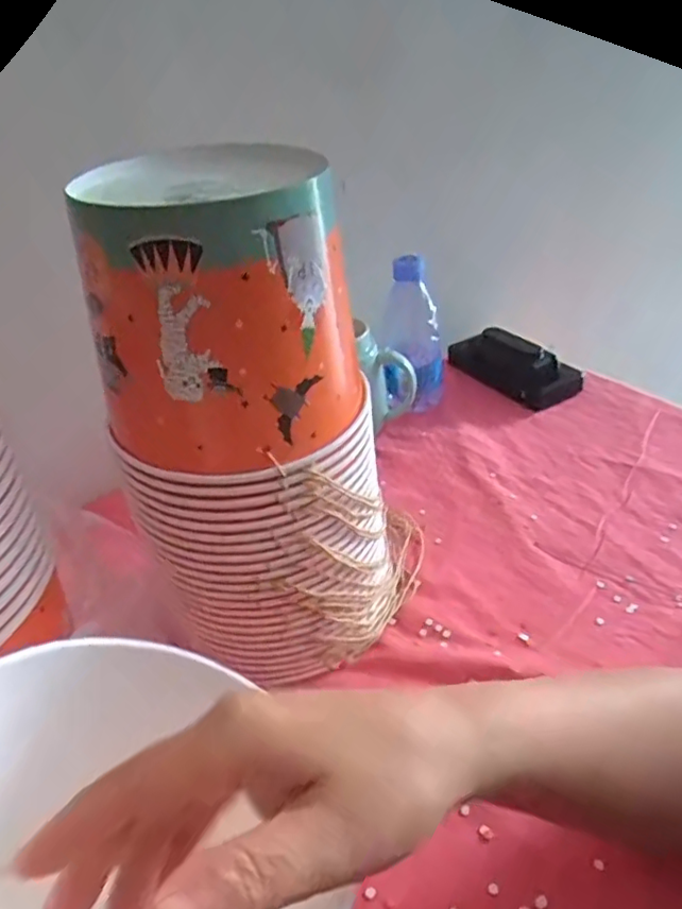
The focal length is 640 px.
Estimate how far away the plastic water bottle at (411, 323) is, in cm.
66.7
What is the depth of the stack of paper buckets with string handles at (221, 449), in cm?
39.6
